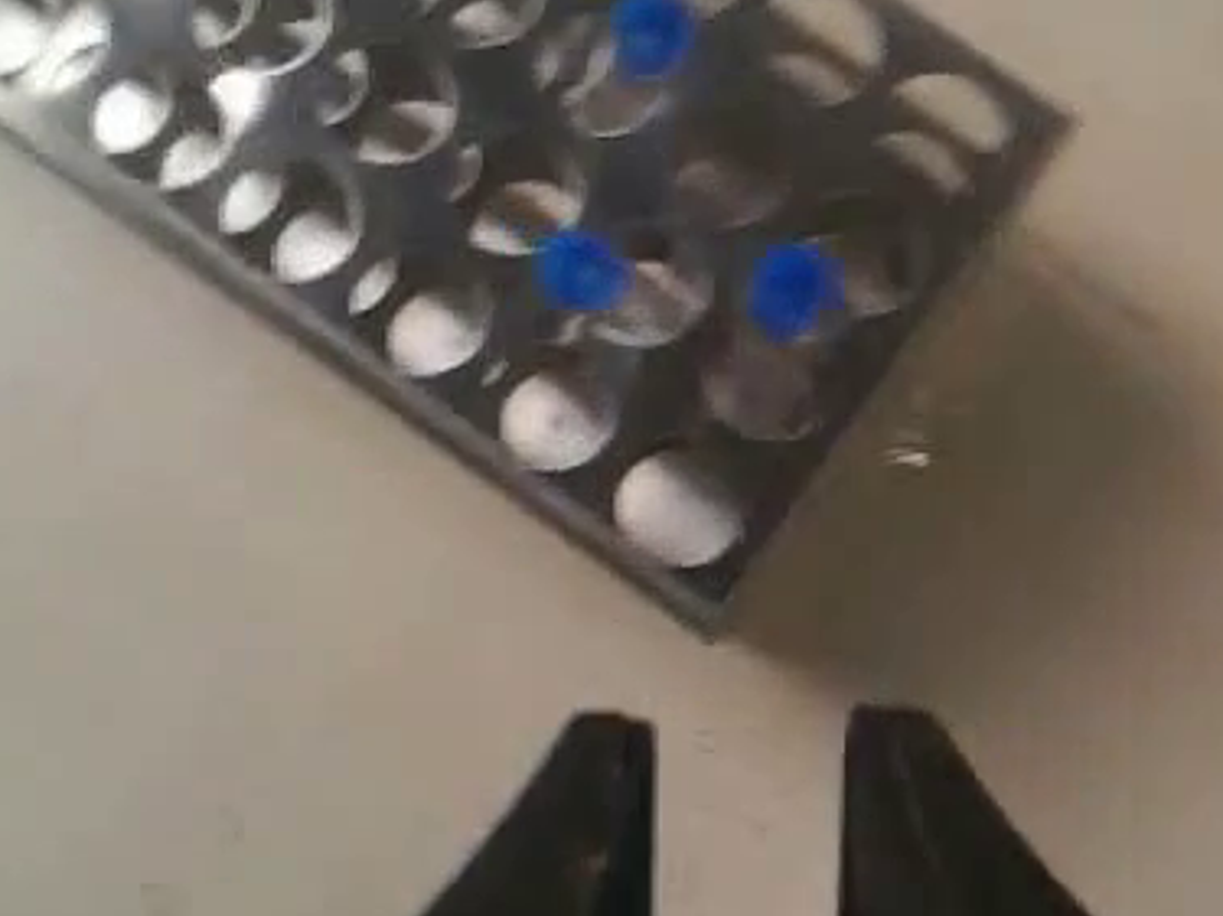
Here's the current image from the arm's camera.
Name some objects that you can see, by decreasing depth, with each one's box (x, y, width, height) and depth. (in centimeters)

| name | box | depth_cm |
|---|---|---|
| blue capped tube | [744, 241, 104, 105] | 23.5 |
| blue capped tube | [535, 228, 101, 88] | 23.2 |

